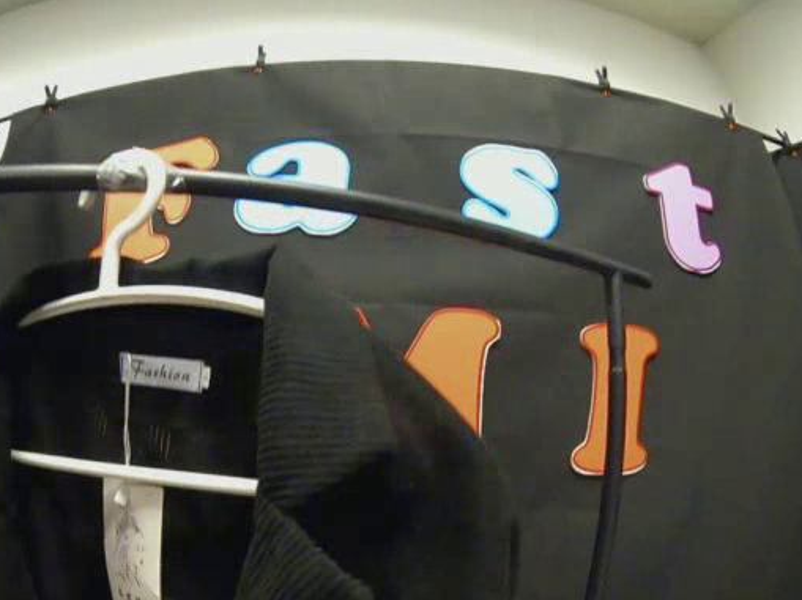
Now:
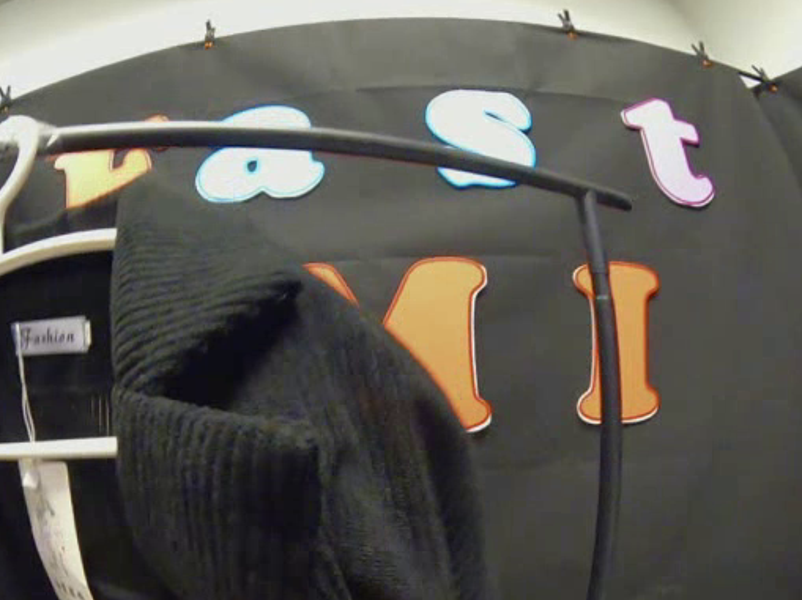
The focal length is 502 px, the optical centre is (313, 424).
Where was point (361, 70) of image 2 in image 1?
[404, 114]
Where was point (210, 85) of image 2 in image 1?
[255, 113]
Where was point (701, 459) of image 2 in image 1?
[683, 511]
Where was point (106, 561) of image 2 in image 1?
[185, 574]
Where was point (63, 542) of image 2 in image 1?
[143, 557]
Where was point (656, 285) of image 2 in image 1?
[656, 347]
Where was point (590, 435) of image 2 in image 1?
[583, 485]
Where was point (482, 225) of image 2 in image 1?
[500, 279]
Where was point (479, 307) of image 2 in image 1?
[491, 358]
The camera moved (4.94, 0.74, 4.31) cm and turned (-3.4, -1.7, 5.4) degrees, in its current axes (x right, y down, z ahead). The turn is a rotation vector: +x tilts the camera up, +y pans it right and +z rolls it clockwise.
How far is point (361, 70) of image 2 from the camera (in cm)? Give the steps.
Same point in image 1: (404, 114)
Lens distortion: too large to triangulate
Depth ≈ 84.6 cm
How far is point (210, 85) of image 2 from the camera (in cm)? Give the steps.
Same point in image 1: (255, 113)
Lens distortion: too large to triangulate
Depth ≈ 89.8 cm
